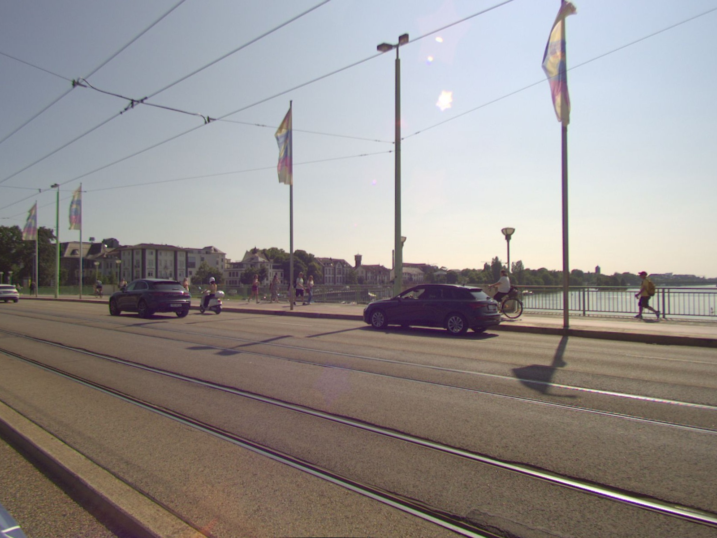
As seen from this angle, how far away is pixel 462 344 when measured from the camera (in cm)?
1074

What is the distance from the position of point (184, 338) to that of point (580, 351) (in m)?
8.91

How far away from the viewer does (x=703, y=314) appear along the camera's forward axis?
51.5 ft

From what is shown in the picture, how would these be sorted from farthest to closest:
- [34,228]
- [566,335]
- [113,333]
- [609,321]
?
[34,228] → [609,321] → [566,335] → [113,333]

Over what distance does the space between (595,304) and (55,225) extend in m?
45.0

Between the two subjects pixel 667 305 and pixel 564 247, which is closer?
pixel 564 247

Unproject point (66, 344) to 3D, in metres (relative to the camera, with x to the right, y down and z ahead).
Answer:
(-6.39, 1.61, 9.38)

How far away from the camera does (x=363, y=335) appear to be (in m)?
12.2

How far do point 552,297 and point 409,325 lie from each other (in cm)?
812

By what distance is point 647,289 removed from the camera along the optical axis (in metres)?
16.0

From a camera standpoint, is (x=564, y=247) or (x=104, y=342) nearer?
(x=104, y=342)

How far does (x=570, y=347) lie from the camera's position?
10499 millimetres

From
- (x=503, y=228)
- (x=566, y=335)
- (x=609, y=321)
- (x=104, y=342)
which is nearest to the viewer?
(x=104, y=342)

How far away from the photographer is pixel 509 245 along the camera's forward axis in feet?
64.0

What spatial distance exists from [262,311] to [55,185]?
32345 mm

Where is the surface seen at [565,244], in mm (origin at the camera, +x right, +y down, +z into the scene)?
(6206, -729, 13929)

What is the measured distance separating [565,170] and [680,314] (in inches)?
267

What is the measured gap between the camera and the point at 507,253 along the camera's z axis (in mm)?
19499

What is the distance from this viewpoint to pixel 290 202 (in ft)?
70.1

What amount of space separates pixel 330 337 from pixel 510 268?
35.4 ft

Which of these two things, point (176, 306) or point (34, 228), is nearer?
point (176, 306)

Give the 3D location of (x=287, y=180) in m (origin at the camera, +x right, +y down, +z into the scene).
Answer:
(-3.40, -4.09, 21.04)

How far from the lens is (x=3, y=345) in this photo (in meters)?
9.26
